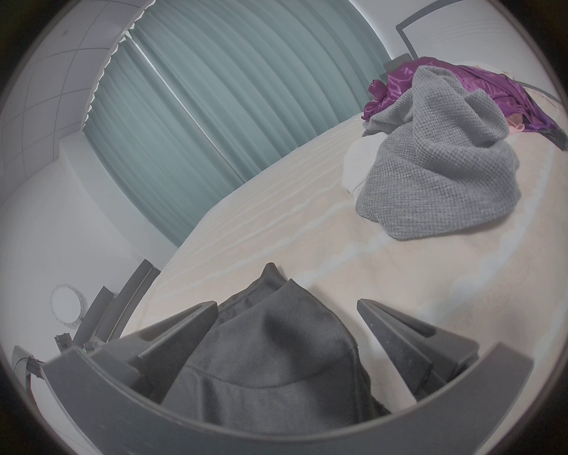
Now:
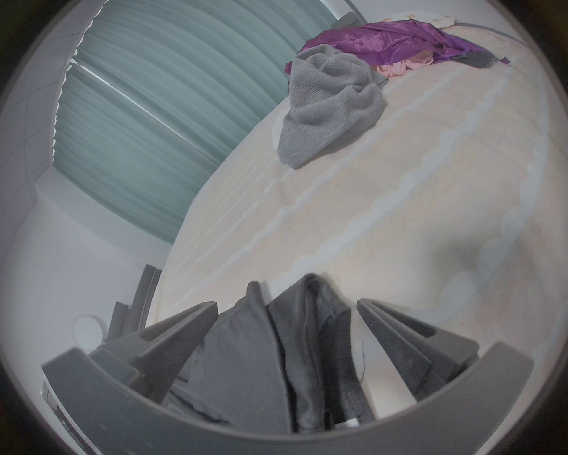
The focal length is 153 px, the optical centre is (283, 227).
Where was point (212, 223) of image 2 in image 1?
[225, 263]
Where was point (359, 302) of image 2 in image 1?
on the gripper
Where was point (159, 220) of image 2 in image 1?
[170, 220]
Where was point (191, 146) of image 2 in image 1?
[222, 156]
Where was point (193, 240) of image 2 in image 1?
[195, 270]
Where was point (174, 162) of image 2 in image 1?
[200, 167]
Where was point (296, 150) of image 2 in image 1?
[414, 211]
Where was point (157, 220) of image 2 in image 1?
[168, 219]
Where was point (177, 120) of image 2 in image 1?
[214, 126]
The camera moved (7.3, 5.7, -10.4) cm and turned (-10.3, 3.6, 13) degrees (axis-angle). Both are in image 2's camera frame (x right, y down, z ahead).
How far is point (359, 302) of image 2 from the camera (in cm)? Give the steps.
In image 1: it moves with the camera, so can't triangulate
Estimated depth: about 8.2 cm
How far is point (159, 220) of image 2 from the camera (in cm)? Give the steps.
In image 1: (170, 220)
Lens distortion: too large to triangulate
Estimated depth: about 184.7 cm
